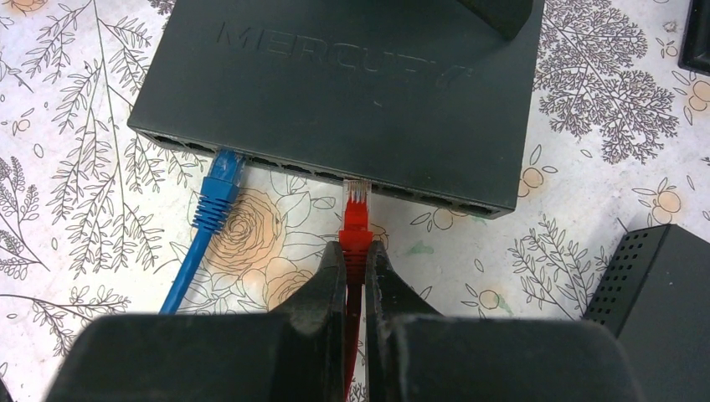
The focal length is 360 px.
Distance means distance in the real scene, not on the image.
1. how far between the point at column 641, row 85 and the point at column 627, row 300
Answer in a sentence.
My estimate is 109 mm.
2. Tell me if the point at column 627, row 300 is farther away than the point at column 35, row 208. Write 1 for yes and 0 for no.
0
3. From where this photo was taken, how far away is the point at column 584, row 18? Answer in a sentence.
I'd estimate 181 mm.
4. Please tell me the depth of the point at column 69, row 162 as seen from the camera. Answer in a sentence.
It's 169 mm away.
